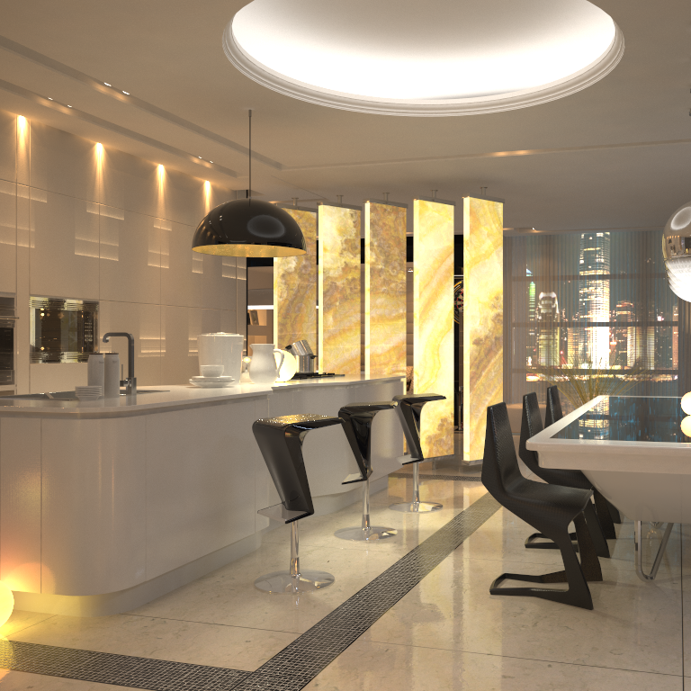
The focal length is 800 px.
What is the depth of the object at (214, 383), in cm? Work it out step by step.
Edges: (189, 381), (235, 382)
True span ≈ 27.1 cm
Span in the image = √((235 − 189)² + (382 − 381)²) = 46 px
Distance = focal length × true span ÷ span in the image = 800 × 27.1 ÷ 46 = 471.3 cm
